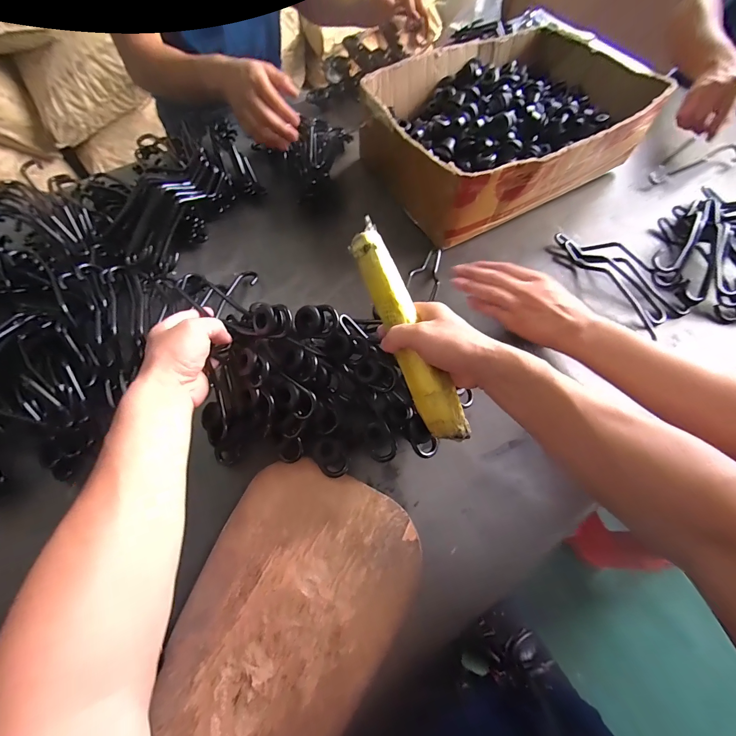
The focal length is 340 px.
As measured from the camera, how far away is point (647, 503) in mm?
255

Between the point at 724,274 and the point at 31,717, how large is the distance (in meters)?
0.83

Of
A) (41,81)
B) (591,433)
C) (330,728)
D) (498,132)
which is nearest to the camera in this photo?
(591,433)

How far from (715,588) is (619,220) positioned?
0.58 meters

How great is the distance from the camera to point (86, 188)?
0.56 metres

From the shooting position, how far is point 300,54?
5.084 ft

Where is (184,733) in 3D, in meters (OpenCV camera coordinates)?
(-0.164, 0.327, 0.302)

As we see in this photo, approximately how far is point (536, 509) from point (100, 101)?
1.82 m

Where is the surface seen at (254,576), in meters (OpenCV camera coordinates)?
(-0.120, 0.222, 0.358)

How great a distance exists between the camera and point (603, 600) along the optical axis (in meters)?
0.89

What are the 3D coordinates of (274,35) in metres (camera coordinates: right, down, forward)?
(-0.209, -0.746, 0.757)

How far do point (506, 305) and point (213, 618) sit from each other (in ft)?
1.61

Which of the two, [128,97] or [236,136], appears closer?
[236,136]

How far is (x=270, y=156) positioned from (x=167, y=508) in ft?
2.14

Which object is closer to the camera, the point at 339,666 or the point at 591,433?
the point at 591,433

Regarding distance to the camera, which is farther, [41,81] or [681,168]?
[41,81]

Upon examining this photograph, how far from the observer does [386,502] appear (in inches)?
15.31

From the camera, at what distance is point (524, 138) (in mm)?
587

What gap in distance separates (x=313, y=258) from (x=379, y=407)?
29.0 centimetres

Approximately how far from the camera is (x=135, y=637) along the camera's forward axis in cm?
20.8

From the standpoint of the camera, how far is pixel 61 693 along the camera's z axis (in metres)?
0.17

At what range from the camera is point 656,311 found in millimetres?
501

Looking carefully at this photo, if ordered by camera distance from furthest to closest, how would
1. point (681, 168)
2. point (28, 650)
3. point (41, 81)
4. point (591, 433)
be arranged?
point (41, 81) > point (681, 168) > point (591, 433) > point (28, 650)
